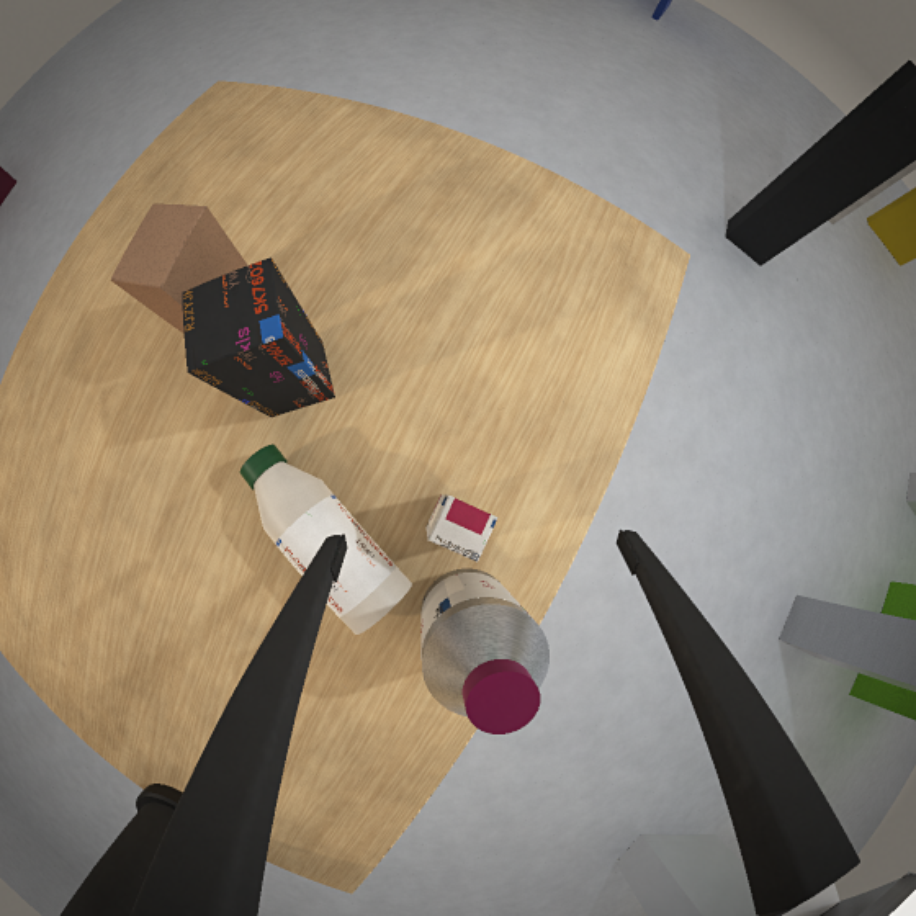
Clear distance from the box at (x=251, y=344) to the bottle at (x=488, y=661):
5.7 inches
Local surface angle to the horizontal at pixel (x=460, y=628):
55 degrees
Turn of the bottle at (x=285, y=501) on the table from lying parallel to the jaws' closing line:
49 degrees
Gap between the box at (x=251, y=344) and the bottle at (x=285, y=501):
1.0 inches
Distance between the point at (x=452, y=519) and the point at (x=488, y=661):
2.8 inches
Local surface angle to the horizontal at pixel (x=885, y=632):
90 degrees
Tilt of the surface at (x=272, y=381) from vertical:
0 degrees
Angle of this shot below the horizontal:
83 degrees
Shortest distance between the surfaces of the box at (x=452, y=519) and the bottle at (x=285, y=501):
1.2 inches
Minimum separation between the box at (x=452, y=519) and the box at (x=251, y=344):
3.9 inches
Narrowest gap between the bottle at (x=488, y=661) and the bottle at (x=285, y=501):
0.5 inches
